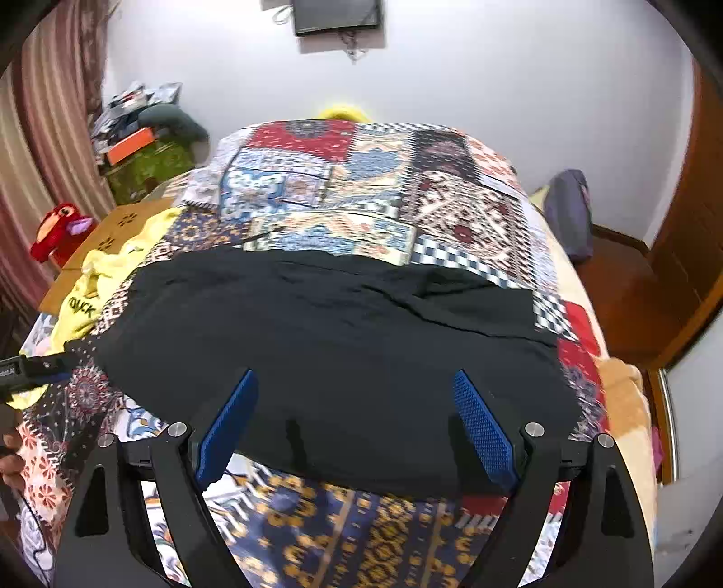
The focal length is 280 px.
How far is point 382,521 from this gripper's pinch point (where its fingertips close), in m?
0.123

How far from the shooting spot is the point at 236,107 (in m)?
1.209

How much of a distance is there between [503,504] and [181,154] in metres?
1.982

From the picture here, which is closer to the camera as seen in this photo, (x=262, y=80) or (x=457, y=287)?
(x=457, y=287)

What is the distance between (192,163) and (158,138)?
36.4 cm

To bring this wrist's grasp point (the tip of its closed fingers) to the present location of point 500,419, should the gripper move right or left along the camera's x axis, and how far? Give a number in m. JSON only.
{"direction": "right", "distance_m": 0.047}

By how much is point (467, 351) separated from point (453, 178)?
367 millimetres

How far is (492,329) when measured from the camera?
224 mm

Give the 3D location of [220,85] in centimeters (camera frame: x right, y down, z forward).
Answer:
(-74.7, -120.3, 110.2)

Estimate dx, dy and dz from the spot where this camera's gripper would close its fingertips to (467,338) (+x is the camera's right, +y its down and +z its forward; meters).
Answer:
(0.097, -0.003, 0.091)

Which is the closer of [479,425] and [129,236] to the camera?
[479,425]

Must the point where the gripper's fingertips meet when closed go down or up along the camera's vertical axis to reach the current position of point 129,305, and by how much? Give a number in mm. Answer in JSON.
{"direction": "up", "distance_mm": 28}

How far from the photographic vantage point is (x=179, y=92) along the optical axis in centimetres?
112.1

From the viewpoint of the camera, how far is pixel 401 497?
0.540ft

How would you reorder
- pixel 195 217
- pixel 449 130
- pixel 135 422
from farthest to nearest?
pixel 449 130 → pixel 195 217 → pixel 135 422

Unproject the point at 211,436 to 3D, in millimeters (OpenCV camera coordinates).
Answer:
(-43, 42, 70)

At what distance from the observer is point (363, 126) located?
63.9 cm

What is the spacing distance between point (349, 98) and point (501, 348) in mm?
1374

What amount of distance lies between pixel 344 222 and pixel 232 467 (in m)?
0.307

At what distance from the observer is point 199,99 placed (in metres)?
1.166

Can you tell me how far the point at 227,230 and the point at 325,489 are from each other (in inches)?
16.32

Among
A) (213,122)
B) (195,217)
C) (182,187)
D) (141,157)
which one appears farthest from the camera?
(213,122)

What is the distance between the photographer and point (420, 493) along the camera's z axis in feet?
0.534

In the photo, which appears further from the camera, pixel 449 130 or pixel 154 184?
pixel 154 184

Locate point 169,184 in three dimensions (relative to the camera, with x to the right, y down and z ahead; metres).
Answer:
(-0.776, -0.482, 0.925)

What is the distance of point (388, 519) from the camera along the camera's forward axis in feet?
0.495

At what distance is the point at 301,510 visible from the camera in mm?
149
